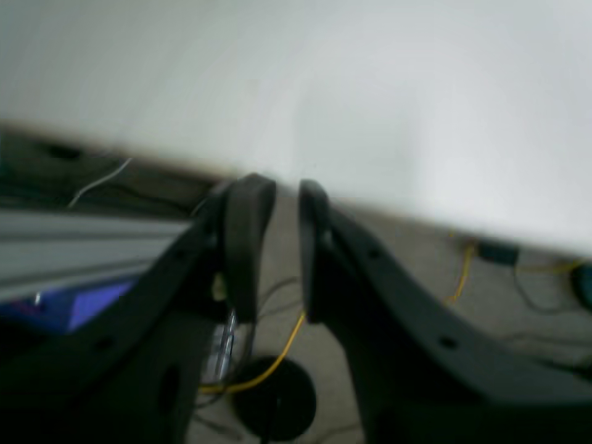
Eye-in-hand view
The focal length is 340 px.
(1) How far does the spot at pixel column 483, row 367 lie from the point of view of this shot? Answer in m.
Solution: 0.052 m
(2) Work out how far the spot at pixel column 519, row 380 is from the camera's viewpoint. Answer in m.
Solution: 0.050 m
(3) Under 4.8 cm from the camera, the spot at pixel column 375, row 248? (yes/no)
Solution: No
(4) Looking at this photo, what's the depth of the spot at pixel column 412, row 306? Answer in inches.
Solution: 2.6 in
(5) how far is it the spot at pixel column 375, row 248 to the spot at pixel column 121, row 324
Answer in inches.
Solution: 2.2 in
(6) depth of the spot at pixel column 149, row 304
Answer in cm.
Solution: 6.4 cm
